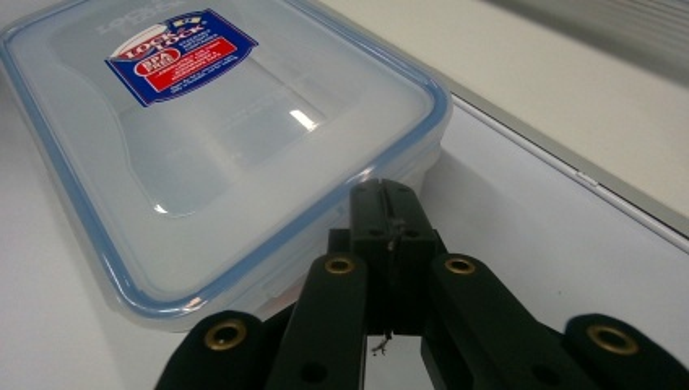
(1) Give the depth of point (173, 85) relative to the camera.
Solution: 13.2 centimetres
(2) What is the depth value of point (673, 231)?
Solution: 15.5 centimetres
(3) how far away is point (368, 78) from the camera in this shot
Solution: 13.1 centimetres
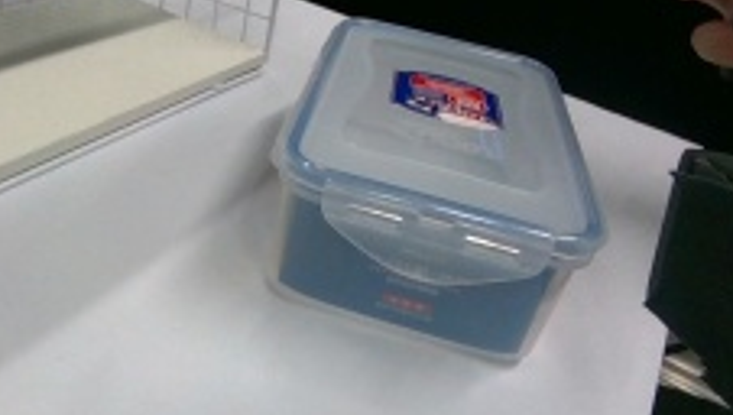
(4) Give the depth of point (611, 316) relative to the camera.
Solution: 34.7 centimetres
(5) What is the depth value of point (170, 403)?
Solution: 23.9 centimetres
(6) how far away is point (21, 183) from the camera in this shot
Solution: 31.3 centimetres
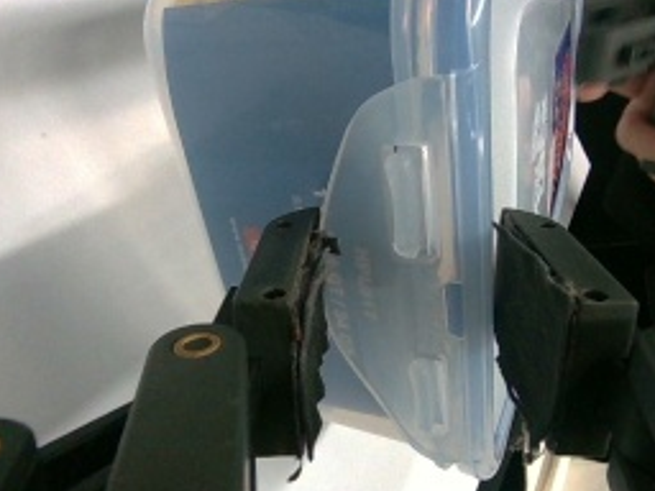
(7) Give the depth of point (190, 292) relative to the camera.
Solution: 15.3 centimetres
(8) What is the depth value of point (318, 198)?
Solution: 13.4 centimetres
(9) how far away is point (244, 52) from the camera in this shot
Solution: 12.2 centimetres
